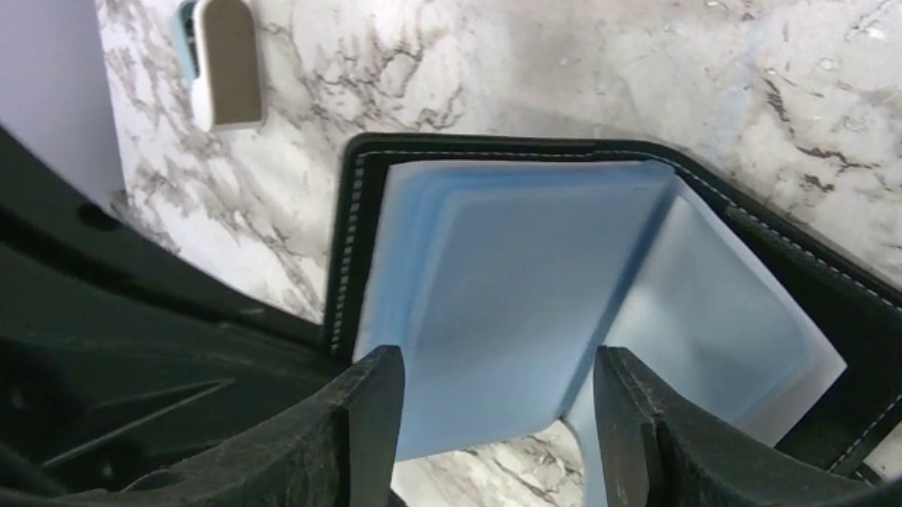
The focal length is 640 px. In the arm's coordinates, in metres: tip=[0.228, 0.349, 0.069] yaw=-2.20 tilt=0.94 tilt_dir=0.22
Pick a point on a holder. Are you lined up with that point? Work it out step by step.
Holder: pixel (857, 306)
Where the gripper would land, going straight down: (611, 312)
Gap right in the image: about 0.060 m
Gap up in the image: about 0.016 m
Image right, in the arm's axes = (cos(yaw), sin(yaw)) = (cos(-2.20), sin(-2.20)) = (-0.589, -0.808)
Image up, in the arm's axes = (-sin(yaw), cos(yaw)) = (0.808, -0.589)
Move = gap right * image right + gap up * image up = 0.060 * (-0.589, -0.808) + 0.016 * (0.808, -0.589) = (-0.022, -0.058) m
Target = tip + move = (0.228, 0.349) + (-0.022, -0.058) = (0.206, 0.291) m
Distance to move = sqrt((-0.022)^2 + (-0.058)^2) = 0.062 m
Lined up (within 0.02 m)? 0.062 >= 0.02, so no
